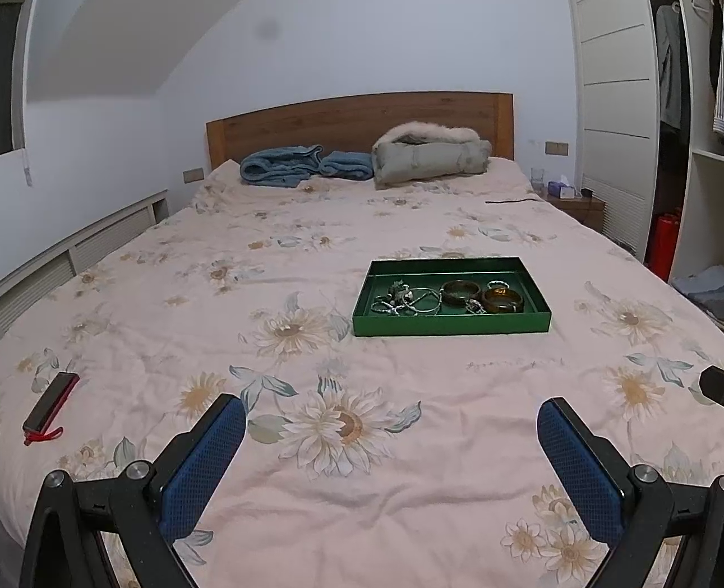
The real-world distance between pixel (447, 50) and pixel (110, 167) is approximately 2.1 meters.
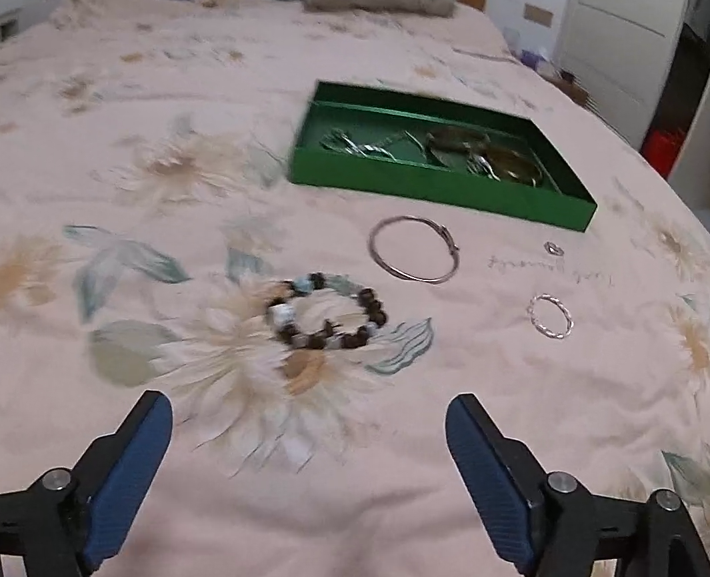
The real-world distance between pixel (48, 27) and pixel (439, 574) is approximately 1.6 meters.
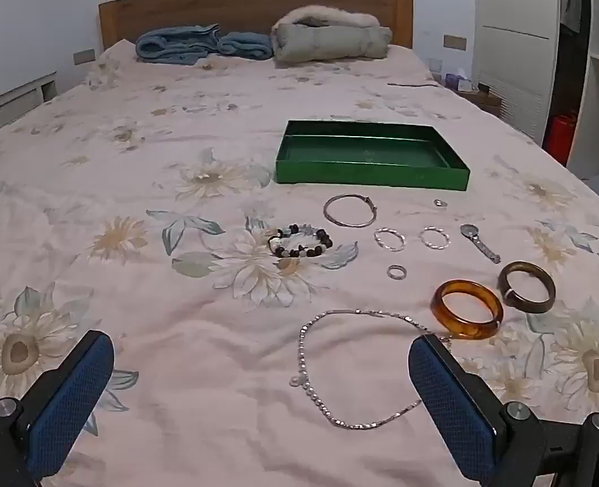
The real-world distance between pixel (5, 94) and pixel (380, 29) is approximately 2.0 meters.
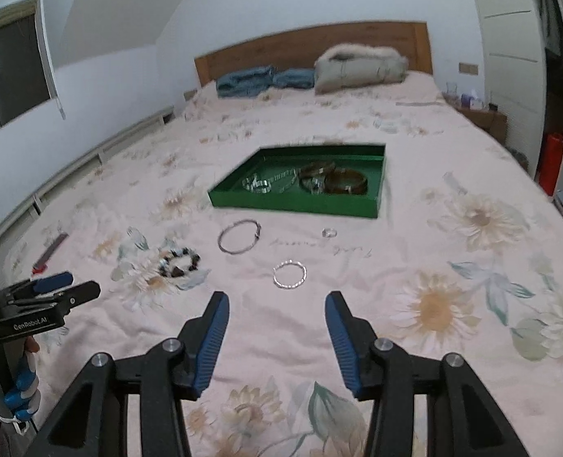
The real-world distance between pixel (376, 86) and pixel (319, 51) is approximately 0.6 meters.
